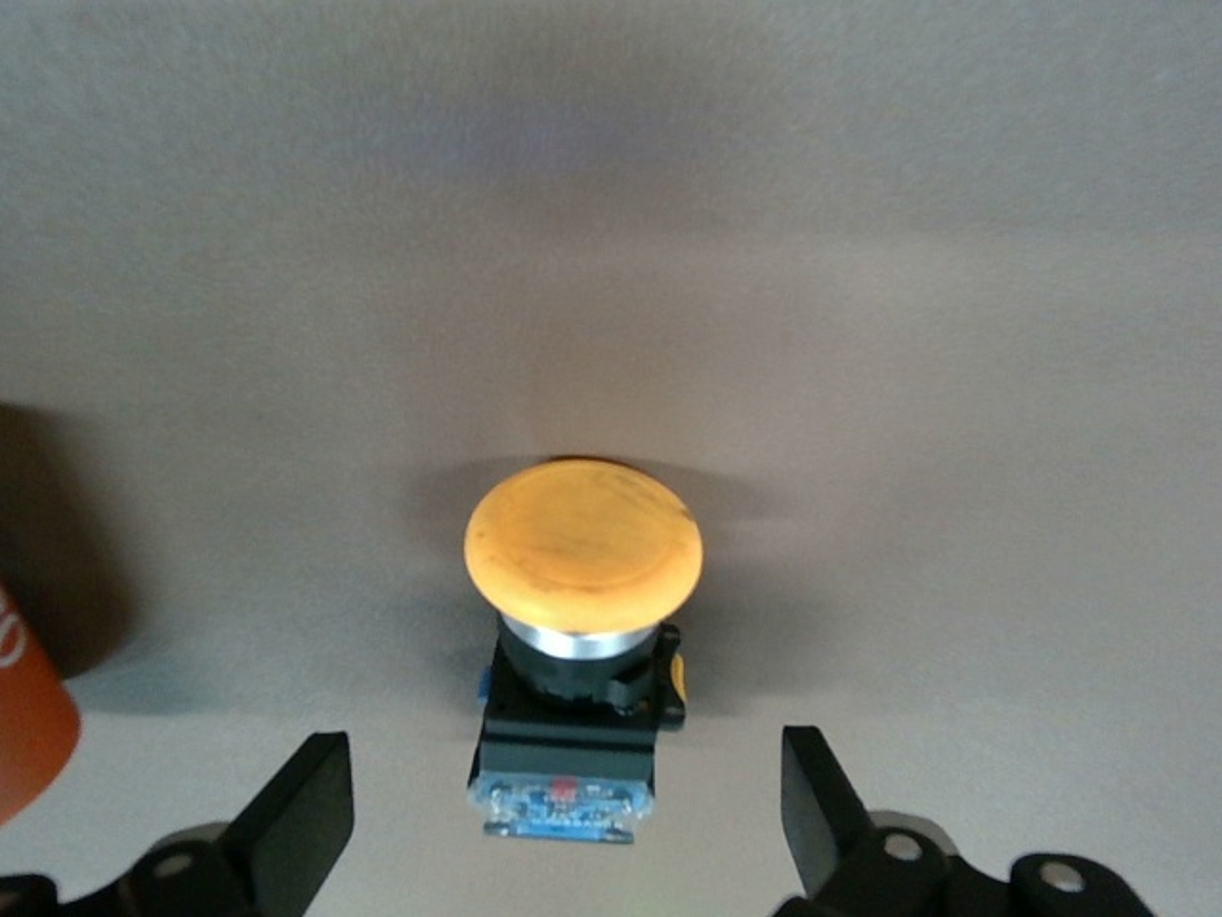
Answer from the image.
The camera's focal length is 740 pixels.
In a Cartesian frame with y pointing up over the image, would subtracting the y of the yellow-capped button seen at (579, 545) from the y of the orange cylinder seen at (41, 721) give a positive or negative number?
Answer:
negative
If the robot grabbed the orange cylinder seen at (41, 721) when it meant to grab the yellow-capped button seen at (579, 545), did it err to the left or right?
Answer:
left
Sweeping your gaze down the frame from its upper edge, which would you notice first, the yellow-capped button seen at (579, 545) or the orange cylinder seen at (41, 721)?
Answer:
the yellow-capped button
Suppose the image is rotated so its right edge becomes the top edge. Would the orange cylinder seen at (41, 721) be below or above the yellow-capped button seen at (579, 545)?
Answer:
below
